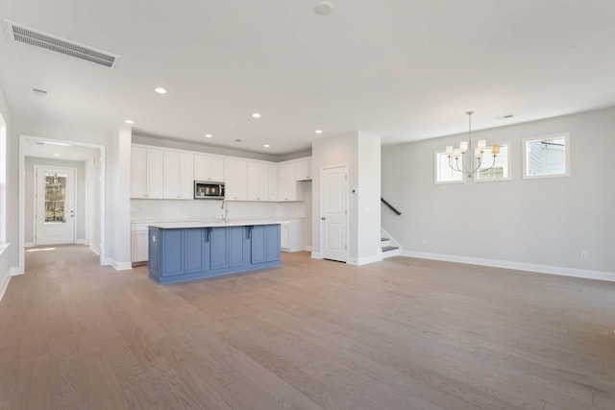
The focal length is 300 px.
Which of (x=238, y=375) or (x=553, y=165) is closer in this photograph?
(x=238, y=375)

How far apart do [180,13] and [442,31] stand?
2.31 m

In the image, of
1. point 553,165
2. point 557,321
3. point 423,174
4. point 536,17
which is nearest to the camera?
point 536,17

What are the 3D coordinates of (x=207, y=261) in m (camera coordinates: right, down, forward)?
(-1.74, 0.98, 5.12)

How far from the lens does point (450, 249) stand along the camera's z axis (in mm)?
6730

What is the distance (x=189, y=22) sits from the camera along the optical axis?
2582 millimetres

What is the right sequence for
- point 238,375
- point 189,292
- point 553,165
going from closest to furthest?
point 238,375, point 189,292, point 553,165

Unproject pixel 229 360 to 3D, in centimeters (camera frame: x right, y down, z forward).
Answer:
(-62, 123, 234)

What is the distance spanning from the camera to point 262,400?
185 centimetres

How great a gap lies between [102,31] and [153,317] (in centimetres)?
289

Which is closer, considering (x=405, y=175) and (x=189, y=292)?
(x=189, y=292)

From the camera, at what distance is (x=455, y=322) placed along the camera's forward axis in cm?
316

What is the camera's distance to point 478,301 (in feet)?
12.5

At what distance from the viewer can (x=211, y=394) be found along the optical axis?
192cm

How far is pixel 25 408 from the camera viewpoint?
1.78m

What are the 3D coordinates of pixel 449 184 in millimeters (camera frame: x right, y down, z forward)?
(3248, -462, 6773)

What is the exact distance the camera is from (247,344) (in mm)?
2627

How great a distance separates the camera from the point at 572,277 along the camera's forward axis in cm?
513

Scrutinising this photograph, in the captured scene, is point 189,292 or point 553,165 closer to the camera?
point 189,292

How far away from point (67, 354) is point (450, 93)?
520 cm

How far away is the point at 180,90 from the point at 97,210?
6314mm

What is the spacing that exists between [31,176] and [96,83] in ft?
25.8

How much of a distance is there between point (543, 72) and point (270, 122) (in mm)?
4094
